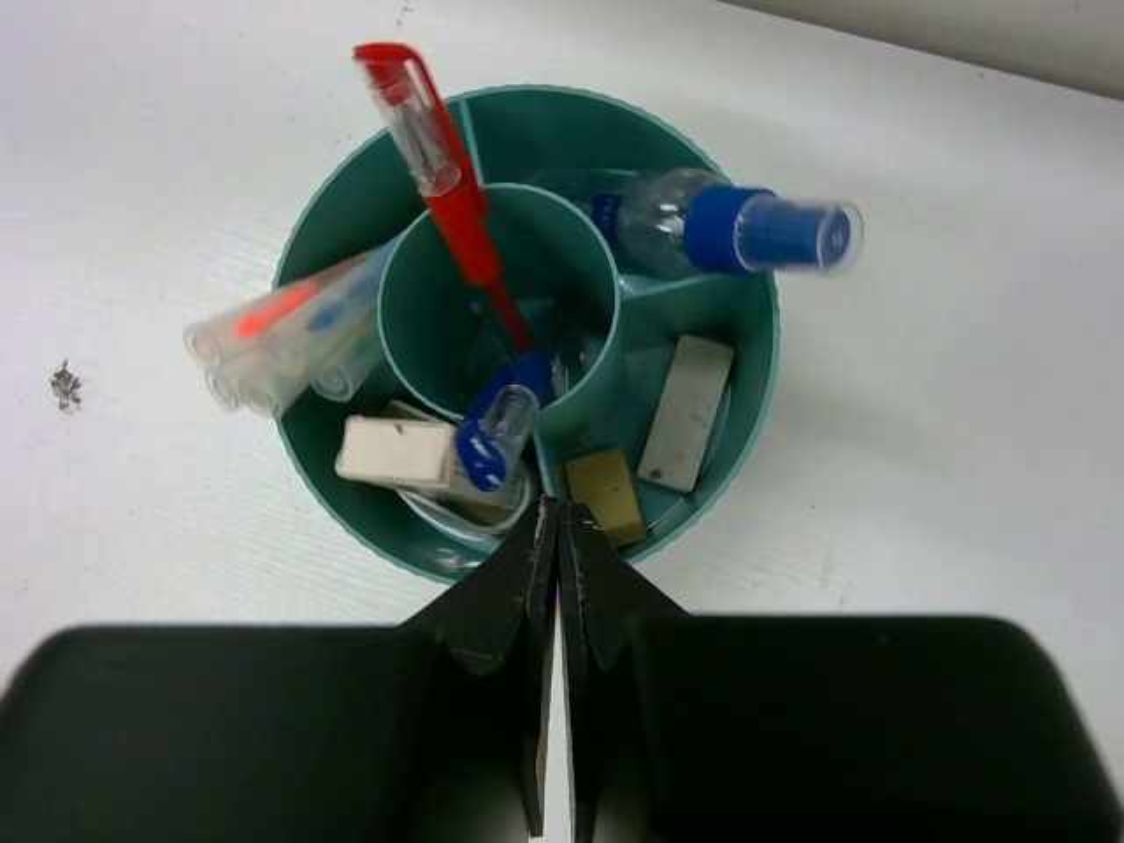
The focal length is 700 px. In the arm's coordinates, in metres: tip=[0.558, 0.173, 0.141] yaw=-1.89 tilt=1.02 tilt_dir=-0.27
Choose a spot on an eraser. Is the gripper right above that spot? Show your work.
Eraser: pixel (599, 478)
Going straight down, the gripper lands at: (556, 515)
Error right in the image ≈ 0.008 m
Error up in the image ≈ 0.012 m
Image right, in the arm's axes = (cos(yaw), sin(yaw)) = (cos(-1.89), sin(-1.89)) = (-0.314, -0.949)
Image up, in the arm's axes = (-sin(yaw), cos(yaw)) = (0.949, -0.314)
Move = error right × image right + error up × image up = 0.008 × (-0.314, -0.949) + 0.012 × (0.949, -0.314) = (0.009, -0.011) m
New position = tip + move = (0.558, 0.173) + (0.009, -0.011) = (0.567, 0.162) m
Distance to move = √(0.009² + (-0.011)²) = 0.014 m
Lined up (within 0.02 m)? 0.014 < 0.02, so yes
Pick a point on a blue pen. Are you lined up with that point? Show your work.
Blue pen: pixel (497, 425)
Going straight down, the gripper lands at: (556, 515)
Error right in the image ≈ -0.014 m
Error up in the image ≈ 0.022 m
Image right, in the arm's axes = (cos(yaw), sin(yaw)) = (cos(-1.89), sin(-1.89)) = (-0.314, -0.949)
Image up, in the arm's axes = (-sin(yaw), cos(yaw)) = (0.949, -0.314)
Move = error right × image right + error up × image up = -0.014 × (-0.314, -0.949) + 0.022 × (0.949, -0.314) = (0.025, 0.006) m
New position = tip + move = (0.558, 0.173) + (0.025, 0.006) = (0.583, 0.179) m
Distance to move = √(0.025² + 0.006²) = 0.026 m
Lined up (within 0.02 m)? 0.026 ≥ 0.02, so no
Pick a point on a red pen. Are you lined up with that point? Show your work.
Red pen: pixel (415, 113)
Going straight down, the gripper lands at: (556, 515)
Error right in the image ≈ -0.027 m
Error up in the image ≈ 0.083 m
Image right, in the arm's axes = (cos(yaw), sin(yaw)) = (cos(-1.89), sin(-1.89)) = (-0.314, -0.949)
Image up, in the arm's axes = (-sin(yaw), cos(yaw)) = (0.949, -0.314)
Move = error right × image right + error up × image up = -0.027 × (-0.314, -0.949) + 0.083 × (0.949, -0.314) = (0.087, 0.000) m
New position = tip + move = (0.558, 0.173) + (0.087, 0.000) = (0.645, 0.173) m
Distance to move = √(0.087² + 0.000²) = 0.087 m
Lined up (within 0.02 m)? 0.087 ≥ 0.02, so no
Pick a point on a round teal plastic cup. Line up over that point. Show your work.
Round teal plastic cup: pixel (524, 130)
Going straight down, the gripper lands at: (556, 515)
Error right in the image ≈ -0.015 m
Error up in the image ≈ 0.126 m
Image right, in the arm's axes = (cos(yaw), sin(yaw)) = (cos(-1.89), sin(-1.89)) = (-0.314, -0.949)
Image up, in the arm's axes = (-sin(yaw), cos(yaw)) = (0.949, -0.314)
Move = error right × image right + error up × image up = -0.015 × (-0.314, -0.949) + 0.126 × (0.949, -0.314) = (0.124, -0.025) m
New position = tip + move = (0.558, 0.173) + (0.124, -0.025) = (0.682, 0.148) m
Distance to move = √(0.124² + (-0.025)²) = 0.126 m
Lined up already (within 0.02 m)? 0.126 ≥ 0.02, so no
